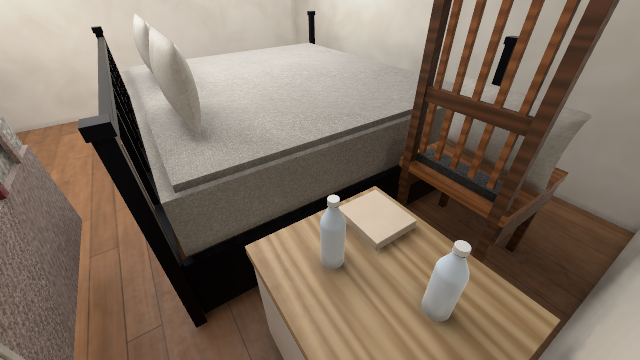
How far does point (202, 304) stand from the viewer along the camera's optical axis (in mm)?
1199

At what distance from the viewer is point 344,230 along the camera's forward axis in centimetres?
72.4

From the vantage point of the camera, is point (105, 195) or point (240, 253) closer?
point (240, 253)

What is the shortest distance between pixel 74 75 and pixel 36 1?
2.142 feet

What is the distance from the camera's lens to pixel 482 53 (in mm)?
1996

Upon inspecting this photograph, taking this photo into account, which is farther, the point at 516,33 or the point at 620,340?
the point at 516,33

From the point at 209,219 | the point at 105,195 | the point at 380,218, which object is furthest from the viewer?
the point at 105,195

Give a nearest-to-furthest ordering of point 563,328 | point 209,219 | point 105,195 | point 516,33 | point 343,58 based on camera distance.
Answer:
point 209,219, point 563,328, point 516,33, point 105,195, point 343,58

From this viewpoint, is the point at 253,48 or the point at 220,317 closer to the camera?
the point at 220,317

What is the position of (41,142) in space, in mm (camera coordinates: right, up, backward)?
(-2711, 365, -2666)

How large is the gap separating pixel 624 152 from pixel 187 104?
230.9 cm

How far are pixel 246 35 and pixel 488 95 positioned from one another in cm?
335.8

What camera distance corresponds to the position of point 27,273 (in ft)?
2.610

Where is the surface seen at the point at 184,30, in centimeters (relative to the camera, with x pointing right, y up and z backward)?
(-159.2, 175.6, -321.7)

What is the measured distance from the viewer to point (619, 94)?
4.898ft

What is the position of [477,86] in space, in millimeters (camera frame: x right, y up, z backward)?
(542, 322, -942)

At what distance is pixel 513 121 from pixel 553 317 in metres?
0.569

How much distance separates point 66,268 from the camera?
1.021 metres

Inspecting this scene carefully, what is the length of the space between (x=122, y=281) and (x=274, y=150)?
1087mm

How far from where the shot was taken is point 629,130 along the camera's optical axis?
1.507 meters

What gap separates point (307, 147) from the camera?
1199 millimetres

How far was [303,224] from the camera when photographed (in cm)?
94.6

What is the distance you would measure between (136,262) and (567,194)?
2.724m
